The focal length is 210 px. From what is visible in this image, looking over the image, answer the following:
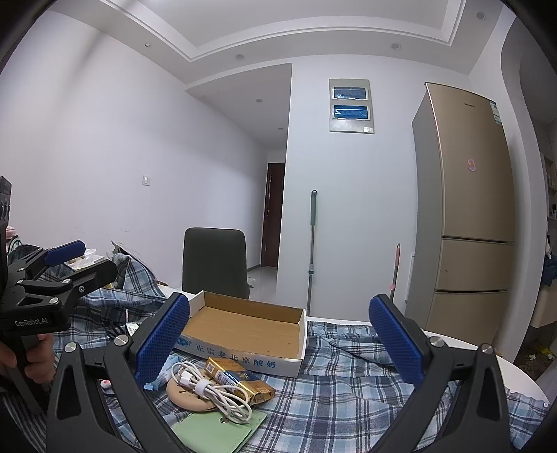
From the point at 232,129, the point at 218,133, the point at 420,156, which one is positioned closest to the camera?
the point at 420,156

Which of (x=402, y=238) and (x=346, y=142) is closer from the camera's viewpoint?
(x=402, y=238)

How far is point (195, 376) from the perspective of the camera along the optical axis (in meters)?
0.208

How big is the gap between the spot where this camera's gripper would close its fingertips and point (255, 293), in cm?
291.5

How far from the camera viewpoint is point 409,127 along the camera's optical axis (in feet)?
3.925

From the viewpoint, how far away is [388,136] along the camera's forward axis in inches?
49.53

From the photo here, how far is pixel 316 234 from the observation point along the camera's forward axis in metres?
1.448

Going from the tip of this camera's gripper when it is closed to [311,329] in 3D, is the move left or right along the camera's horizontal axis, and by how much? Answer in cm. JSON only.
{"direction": "right", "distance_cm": 7.4}

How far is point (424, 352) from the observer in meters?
0.060

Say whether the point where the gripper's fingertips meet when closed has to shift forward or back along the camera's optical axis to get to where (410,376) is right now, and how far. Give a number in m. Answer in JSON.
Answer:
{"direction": "back", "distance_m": 0.067}

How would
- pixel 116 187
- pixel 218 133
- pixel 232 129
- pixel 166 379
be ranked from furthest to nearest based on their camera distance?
pixel 232 129, pixel 218 133, pixel 116 187, pixel 166 379

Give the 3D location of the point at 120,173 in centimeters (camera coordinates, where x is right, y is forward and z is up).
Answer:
(-132.3, 139.8, 49.9)

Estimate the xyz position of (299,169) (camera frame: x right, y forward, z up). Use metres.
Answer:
(0.155, 1.485, 0.456)

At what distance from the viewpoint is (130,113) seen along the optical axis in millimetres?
1329

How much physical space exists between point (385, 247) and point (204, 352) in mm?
1308

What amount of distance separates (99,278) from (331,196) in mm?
1418

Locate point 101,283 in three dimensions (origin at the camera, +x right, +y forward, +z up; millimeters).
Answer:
(-135, 119, -39)

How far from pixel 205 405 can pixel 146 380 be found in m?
0.182

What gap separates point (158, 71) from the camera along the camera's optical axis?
4.741ft

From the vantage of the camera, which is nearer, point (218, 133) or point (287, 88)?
point (287, 88)

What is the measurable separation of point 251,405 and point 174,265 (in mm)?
2273

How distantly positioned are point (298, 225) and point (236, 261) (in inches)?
20.66

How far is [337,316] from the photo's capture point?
139.2cm

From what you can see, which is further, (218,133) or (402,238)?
(218,133)

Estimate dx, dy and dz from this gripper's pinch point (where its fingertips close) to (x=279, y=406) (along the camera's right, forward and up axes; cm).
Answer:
(0.1, 7.6, -18.3)

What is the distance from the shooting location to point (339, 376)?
0.869ft

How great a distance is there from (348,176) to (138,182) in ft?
5.770
